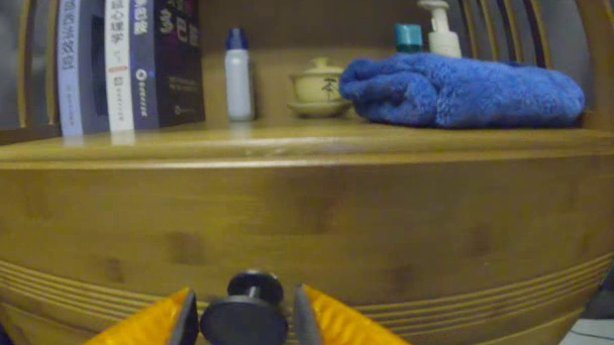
Give me the difference in range between the white bottle at pixel [237, 77] and the folded blue towel at pixel [464, 90], the first being farther.
(A) 0.210 meters (B) 0.117 meters (C) 0.066 meters
(A)
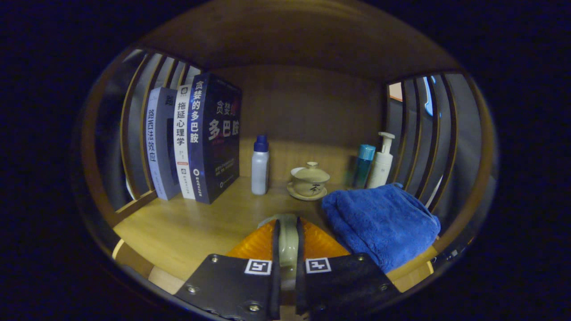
Give me the difference in range between the white pump bottle at pixel [382, 162] and the wooden countertop at pixel [187, 228], the first being farther.
(A) 0.123 meters (B) 0.191 meters
(A)
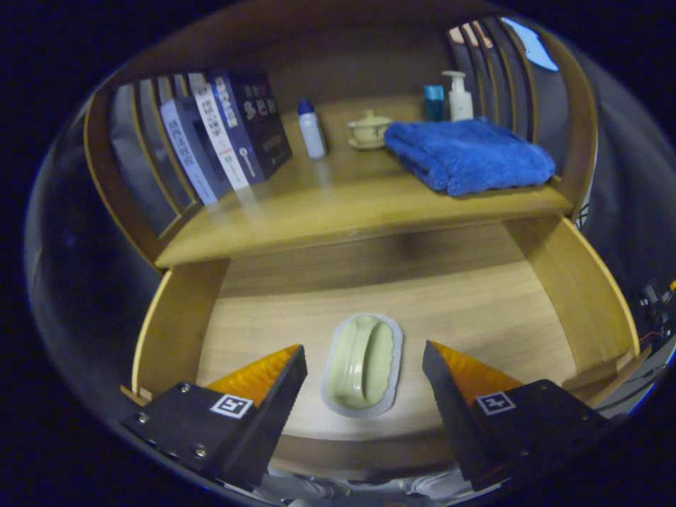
Give me the difference in range between the saucer at pixel [367, 146] and the folded blue towel at pixel [468, 155], the first being farther.
(A) 0.121 meters (B) 0.170 meters
(B)
